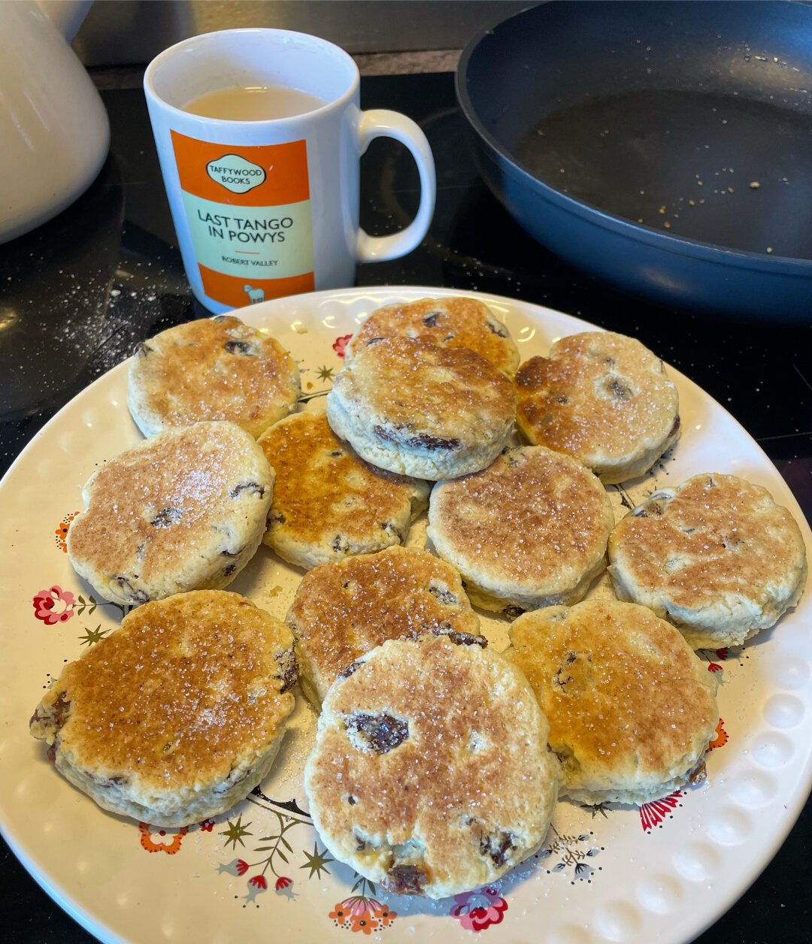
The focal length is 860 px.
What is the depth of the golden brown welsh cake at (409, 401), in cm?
30.4
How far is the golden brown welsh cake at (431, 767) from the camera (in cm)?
23.4
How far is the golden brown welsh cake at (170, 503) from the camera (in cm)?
28.7
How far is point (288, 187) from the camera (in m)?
0.344
